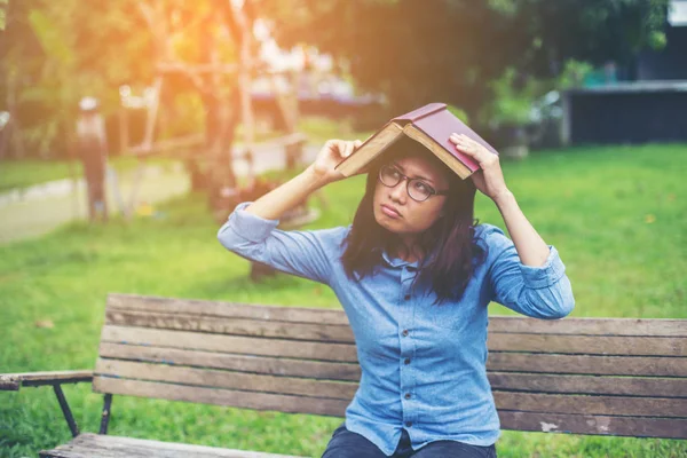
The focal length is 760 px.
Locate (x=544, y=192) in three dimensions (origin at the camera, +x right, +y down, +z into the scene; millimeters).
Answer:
(3040, -546, 11484)

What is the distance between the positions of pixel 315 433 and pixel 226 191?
4.34 m

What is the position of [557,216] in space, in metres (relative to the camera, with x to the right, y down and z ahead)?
(2.60, -0.15, 9.25)

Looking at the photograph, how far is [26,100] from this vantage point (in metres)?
17.3

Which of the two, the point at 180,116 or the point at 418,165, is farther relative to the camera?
the point at 180,116

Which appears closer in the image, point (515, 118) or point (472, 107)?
point (472, 107)

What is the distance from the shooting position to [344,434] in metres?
2.68

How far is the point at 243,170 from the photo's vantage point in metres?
18.4

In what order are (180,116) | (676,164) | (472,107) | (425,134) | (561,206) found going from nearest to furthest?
1. (425,134)
2. (561,206)
3. (676,164)
4. (472,107)
5. (180,116)

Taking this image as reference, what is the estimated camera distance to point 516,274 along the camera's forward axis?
98.5 inches

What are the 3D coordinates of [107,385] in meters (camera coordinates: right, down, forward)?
(-1.07, 0.71, 3.45)

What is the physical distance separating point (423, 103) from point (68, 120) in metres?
8.09

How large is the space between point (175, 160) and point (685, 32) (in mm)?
12839

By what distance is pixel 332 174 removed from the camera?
8.74 ft

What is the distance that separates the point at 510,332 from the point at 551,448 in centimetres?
108

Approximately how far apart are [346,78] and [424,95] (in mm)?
5073

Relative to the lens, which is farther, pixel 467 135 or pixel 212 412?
pixel 212 412

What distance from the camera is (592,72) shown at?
22.5 meters

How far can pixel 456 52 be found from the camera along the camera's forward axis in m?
12.9

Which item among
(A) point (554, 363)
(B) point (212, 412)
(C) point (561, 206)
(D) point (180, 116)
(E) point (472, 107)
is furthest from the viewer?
(D) point (180, 116)

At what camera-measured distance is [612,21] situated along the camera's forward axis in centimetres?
1185

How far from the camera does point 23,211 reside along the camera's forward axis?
12672mm

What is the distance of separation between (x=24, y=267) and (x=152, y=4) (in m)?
4.73
